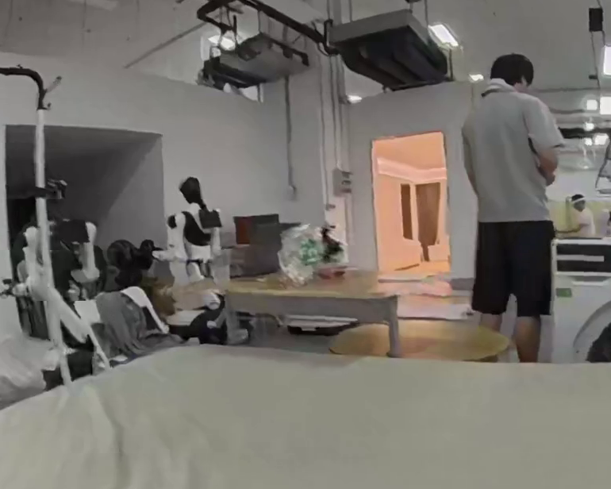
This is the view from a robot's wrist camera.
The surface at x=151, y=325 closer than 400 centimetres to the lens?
yep
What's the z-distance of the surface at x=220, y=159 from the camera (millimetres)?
5820 millimetres
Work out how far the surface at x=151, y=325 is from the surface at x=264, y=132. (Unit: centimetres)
464.6 centimetres
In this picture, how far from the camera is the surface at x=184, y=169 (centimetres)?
536.9 centimetres
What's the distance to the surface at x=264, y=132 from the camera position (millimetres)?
6478 millimetres
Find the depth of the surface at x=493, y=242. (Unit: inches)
78.4 inches
